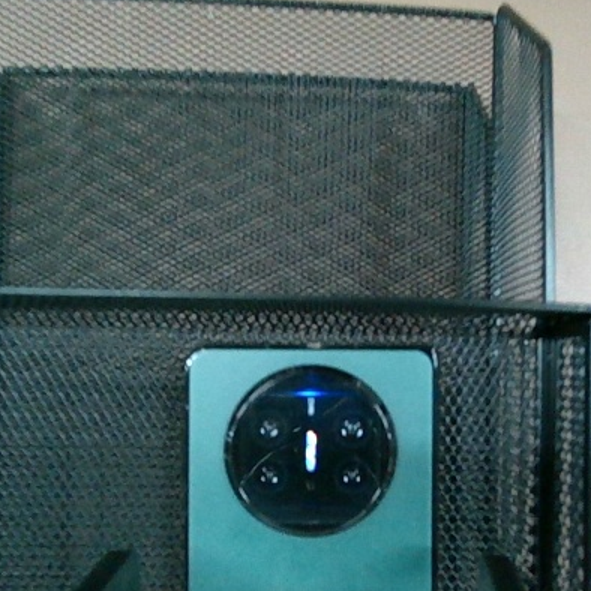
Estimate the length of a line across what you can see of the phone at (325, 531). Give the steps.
True size ≈ 6.7 cm
Edges: (188, 531), (432, 531)
Apparent size = 432 - 188 = 244 px
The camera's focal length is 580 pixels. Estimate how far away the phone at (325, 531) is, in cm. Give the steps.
Depth = focal length × true size / apparent size = 580 × 6.7 / 244 = 15.9 cm
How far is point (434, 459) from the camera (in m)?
0.161
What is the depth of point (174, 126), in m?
0.298
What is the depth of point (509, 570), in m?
0.137
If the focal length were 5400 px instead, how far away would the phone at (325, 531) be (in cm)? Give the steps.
Depth = focal length × true size / apparent size = 5400 × 6.7 / 244 = 148.3 cm
